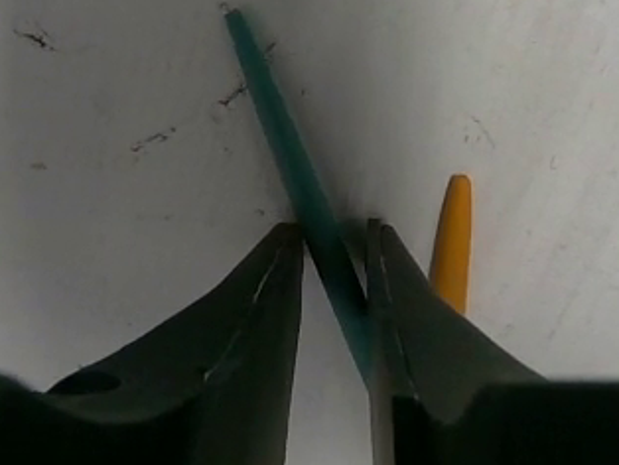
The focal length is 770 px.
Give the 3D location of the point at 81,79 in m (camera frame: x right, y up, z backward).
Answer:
(-0.039, 0.027, -0.135)

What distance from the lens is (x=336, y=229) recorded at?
14.6 cm

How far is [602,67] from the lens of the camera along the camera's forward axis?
122mm

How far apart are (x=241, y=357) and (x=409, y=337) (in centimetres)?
2.1

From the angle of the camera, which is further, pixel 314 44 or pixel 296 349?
pixel 296 349

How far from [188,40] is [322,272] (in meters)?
0.050

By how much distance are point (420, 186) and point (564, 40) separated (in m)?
0.037

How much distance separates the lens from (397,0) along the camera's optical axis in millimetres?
120

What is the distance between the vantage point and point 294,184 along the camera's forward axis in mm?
140

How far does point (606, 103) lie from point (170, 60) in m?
0.074

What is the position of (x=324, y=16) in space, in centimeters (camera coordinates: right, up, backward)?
(0.2, 3.5, -12.3)

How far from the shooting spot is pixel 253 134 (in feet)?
0.451

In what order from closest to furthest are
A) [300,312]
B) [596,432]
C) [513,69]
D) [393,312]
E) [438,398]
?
[596,432] < [438,398] < [393,312] < [513,69] < [300,312]

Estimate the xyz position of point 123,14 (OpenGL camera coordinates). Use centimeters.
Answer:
(-3.1, 3.6, -12.7)

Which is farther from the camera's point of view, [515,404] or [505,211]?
[505,211]

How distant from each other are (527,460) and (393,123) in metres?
0.103

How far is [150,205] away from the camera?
0.149m

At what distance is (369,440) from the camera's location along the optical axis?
183 millimetres

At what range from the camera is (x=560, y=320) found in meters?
0.156

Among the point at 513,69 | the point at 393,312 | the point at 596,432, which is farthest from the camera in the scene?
the point at 513,69

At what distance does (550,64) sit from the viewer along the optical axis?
0.403 ft

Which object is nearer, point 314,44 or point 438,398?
point 438,398
